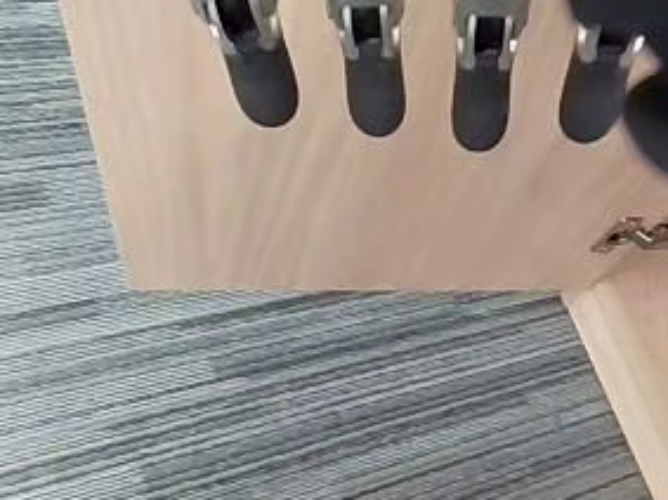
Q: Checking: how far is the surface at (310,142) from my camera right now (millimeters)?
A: Roughly 432 mm
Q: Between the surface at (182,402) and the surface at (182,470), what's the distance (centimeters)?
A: Roughly 5.2 cm
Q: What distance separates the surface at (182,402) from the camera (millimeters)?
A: Roughly 575 mm
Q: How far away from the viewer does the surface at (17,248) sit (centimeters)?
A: Roughly 61.0 cm
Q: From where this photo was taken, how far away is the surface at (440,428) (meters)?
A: Roughly 0.600 m
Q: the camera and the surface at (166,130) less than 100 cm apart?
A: Yes
